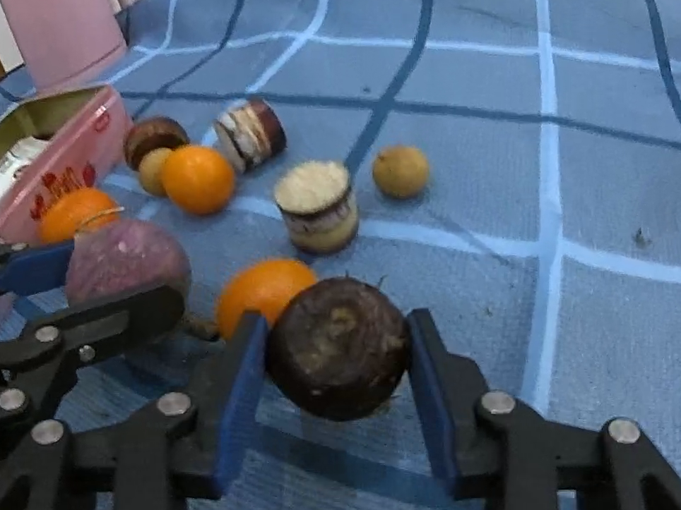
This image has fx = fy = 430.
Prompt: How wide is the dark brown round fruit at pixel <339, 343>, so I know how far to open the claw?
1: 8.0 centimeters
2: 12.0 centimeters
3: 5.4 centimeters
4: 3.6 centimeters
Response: 4: 3.6 centimeters

